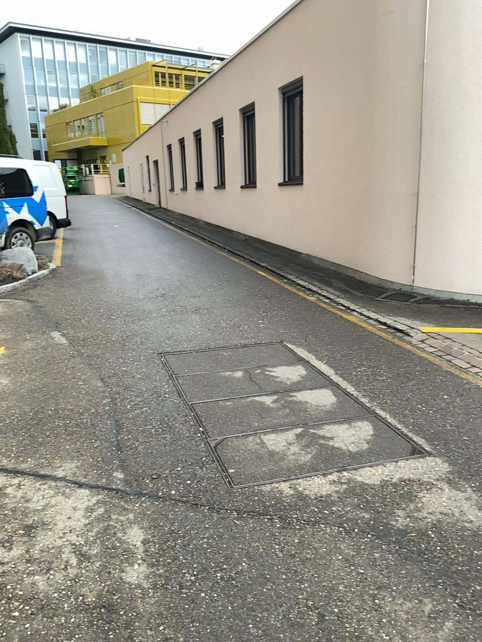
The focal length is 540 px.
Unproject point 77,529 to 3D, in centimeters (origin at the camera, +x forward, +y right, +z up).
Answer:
(238, -72, -96)

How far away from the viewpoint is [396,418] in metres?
3.51

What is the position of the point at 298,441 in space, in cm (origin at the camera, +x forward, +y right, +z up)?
(322, 35, -77)

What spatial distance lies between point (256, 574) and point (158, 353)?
9.34ft

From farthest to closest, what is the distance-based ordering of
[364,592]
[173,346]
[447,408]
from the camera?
[173,346], [447,408], [364,592]

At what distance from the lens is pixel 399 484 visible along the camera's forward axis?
2764mm

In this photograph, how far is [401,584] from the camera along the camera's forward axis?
81.6 inches

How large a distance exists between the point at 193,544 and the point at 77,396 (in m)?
1.86

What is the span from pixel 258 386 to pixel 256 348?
0.87 metres

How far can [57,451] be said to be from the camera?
10.0ft

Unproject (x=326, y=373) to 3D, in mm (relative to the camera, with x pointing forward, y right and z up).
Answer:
(4305, 695, -481)

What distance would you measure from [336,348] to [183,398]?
5.60ft

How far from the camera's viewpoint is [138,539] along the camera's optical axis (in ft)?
7.59

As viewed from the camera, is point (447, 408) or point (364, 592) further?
point (447, 408)

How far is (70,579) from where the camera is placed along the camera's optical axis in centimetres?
207

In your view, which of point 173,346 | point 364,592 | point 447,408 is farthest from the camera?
point 173,346

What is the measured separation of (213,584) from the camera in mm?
2059

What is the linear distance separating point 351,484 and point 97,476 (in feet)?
4.35

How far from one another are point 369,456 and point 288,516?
765 millimetres

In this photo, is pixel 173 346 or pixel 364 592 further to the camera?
pixel 173 346

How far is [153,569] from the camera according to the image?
2.13 metres

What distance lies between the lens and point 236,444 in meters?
3.19
